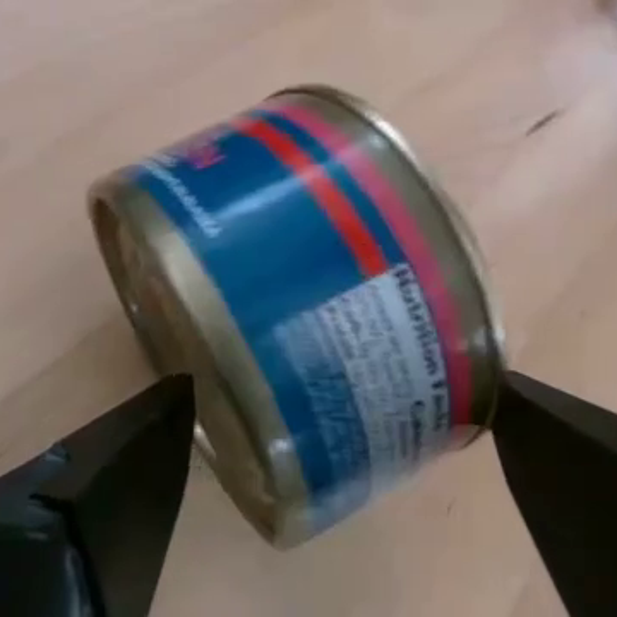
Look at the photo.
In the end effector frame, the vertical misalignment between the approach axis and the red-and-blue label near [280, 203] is four centimetres up.
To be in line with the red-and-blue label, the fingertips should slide one centimetre to the left.
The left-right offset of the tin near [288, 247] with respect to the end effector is one centimetre to the left.
